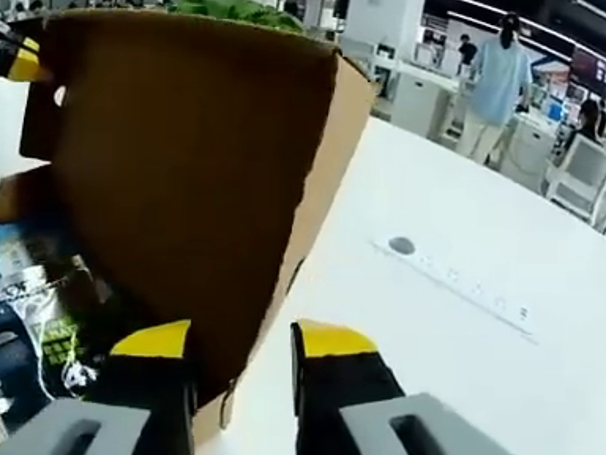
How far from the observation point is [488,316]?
14.54 inches

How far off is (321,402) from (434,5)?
23.014 feet

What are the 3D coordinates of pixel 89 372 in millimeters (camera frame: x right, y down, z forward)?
(-122, 94, 158)

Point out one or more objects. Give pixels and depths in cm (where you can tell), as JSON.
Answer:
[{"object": "table", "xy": [526, 357]}, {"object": "white power strip", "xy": [453, 278], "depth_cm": 42.0}, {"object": "lid", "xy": [179, 168]}]

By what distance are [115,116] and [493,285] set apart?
19.47 inches

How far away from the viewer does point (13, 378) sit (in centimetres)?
12.7

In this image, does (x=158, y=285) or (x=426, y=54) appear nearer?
(x=158, y=285)

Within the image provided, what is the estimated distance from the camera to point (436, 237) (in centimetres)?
49.5

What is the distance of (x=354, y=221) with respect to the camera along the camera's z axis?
484mm

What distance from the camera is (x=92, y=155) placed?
22.0 cm

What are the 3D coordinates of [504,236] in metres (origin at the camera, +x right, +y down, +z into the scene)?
(0.379, 0.030, 0.543)

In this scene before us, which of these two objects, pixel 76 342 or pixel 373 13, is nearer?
pixel 76 342

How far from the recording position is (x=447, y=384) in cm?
28.2

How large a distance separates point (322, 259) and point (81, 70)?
32.9cm

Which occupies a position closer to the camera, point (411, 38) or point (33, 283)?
point (33, 283)

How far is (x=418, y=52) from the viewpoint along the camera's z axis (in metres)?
4.796

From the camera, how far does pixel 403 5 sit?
427.6 centimetres

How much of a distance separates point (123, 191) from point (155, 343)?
148 mm
